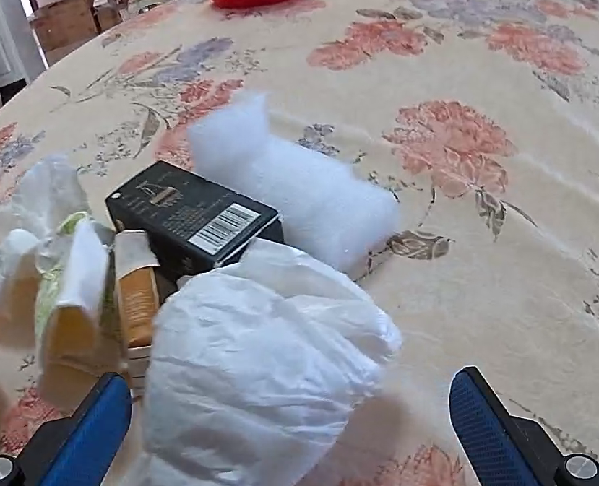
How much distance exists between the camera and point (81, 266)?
149mm

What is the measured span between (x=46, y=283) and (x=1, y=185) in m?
0.198

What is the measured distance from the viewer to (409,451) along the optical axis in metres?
0.146

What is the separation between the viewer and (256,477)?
0.106 meters

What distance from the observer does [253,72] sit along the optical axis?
38.4 centimetres

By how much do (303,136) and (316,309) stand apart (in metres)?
0.190

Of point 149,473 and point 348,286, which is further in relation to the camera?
point 348,286

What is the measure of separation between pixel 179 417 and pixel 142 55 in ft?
1.536

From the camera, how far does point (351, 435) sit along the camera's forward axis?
0.503 feet

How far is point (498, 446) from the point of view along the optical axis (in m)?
0.082

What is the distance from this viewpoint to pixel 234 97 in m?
0.349

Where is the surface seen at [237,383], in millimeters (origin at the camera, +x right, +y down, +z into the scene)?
(-16, 36, 109)

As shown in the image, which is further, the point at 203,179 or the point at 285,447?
the point at 203,179

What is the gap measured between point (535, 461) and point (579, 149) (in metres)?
0.268

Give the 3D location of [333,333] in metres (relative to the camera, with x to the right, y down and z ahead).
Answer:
(0.010, 0.026, 0.127)

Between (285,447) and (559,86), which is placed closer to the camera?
(285,447)

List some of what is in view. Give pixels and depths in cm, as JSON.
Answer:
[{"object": "barcode", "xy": [225, 228], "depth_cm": 18.0}, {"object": "white foam-like wad", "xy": [298, 188], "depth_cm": 20.0}, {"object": "crumpled white plastic bag", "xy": [261, 383], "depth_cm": 11.1}]

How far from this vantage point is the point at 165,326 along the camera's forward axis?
0.398 ft
